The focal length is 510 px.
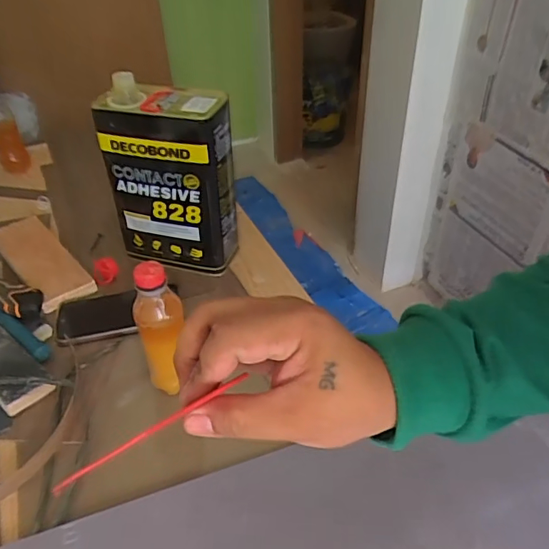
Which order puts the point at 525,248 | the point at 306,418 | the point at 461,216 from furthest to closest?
the point at 461,216
the point at 525,248
the point at 306,418

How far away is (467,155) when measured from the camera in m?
1.251

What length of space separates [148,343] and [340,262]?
125.8 centimetres

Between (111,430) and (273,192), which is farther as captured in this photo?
(273,192)

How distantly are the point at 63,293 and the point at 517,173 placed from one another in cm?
93.8

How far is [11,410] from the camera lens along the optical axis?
57.8cm

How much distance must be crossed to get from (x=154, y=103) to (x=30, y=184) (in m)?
0.501

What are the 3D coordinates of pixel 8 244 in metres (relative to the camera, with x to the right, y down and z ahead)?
(-0.421, -0.047, 0.808)

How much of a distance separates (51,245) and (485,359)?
697 millimetres

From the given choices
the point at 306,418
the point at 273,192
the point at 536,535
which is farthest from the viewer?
the point at 273,192

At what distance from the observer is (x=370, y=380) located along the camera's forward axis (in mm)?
274

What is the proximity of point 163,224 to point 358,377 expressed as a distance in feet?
1.712

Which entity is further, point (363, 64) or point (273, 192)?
point (273, 192)

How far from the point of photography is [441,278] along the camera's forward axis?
1492 mm

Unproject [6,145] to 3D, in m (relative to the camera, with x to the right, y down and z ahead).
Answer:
(-0.527, -0.253, 1.007)

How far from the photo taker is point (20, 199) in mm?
972

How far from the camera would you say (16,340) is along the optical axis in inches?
25.66

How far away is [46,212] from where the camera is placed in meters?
0.918

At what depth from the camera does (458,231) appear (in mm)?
1332

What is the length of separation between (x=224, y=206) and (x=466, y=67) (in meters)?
0.731

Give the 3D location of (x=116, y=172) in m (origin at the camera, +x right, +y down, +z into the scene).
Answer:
(-0.216, -0.139, 0.702)

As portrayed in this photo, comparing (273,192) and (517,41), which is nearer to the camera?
(517,41)

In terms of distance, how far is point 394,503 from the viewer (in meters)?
0.488
